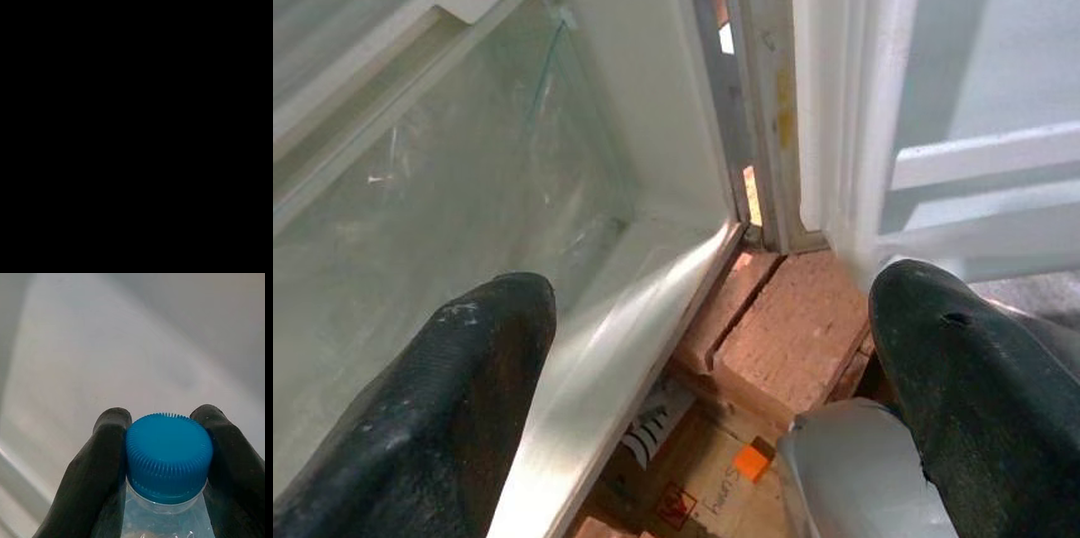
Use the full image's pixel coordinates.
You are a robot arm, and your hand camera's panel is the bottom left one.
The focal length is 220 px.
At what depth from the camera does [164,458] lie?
0.219ft

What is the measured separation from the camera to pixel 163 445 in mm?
70

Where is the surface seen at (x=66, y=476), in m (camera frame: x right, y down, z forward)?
(-0.019, 0.020, 0.064)

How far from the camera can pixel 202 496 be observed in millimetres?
79

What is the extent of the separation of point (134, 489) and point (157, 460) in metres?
0.015

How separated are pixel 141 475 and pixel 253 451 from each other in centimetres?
3.5

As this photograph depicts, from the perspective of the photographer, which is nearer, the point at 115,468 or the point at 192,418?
the point at 115,468

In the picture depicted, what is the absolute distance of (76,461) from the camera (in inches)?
2.60

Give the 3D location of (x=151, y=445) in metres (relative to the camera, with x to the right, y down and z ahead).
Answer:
(0.006, 0.013, 0.070)

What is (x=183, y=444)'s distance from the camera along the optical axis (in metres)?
0.070

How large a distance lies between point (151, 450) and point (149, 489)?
13mm

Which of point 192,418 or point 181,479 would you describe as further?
point 192,418

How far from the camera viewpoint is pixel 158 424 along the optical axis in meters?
0.077

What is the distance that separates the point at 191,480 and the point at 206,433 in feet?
0.053

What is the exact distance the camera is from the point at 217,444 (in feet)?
0.224

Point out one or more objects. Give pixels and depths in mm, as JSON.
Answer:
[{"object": "bottle", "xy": [168, 460], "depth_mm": 66}]

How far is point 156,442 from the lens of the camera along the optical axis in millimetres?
71
